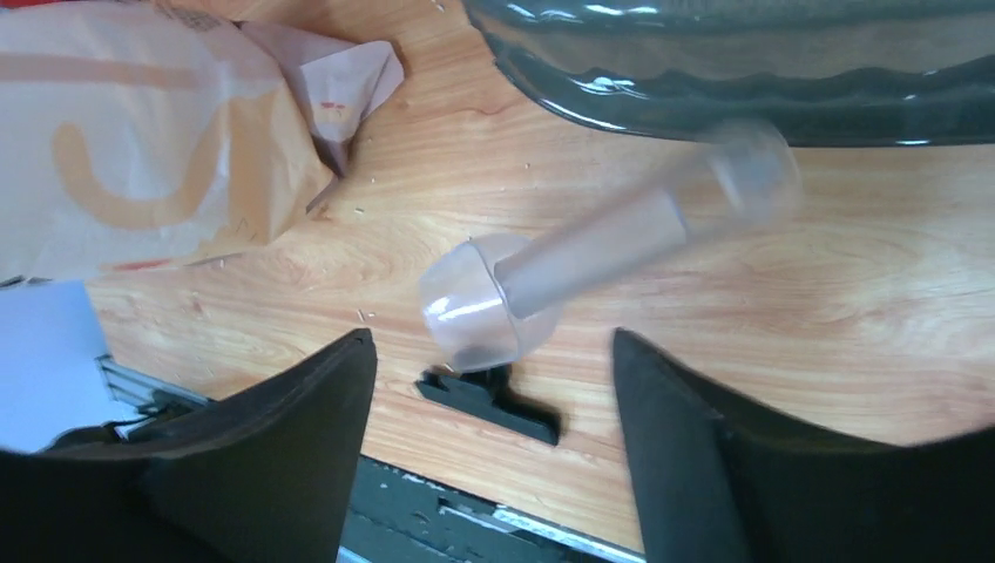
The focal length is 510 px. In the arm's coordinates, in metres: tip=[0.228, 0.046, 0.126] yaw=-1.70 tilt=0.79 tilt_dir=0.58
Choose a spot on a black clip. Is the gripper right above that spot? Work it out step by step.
Black clip: pixel (474, 392)
Going straight down, the gripper lands at: (613, 255)
Offset right in the picture ≈ -0.076 m
Offset up in the picture ≈ -0.092 m
Picture right, in the arm's axes = (cos(yaw), sin(yaw)) = (cos(-1.70), sin(-1.70)) = (-0.129, -0.992)
Picture up, in the arm's axes = (-sin(yaw), cos(yaw)) = (0.992, -0.129)
Move = offset right × picture right + offset up × picture up = -0.076 × (-0.129, -0.992) + (-0.092) × (0.992, -0.129) = (-0.081, 0.087) m
Goal = tip + move = (0.228, 0.046) + (-0.081, 0.087) = (0.147, 0.133) m
Distance to move = √((-0.081)² + 0.087²) = 0.119 m
Lined up (within 0.02 m)? 0.119 ≥ 0.02, so no
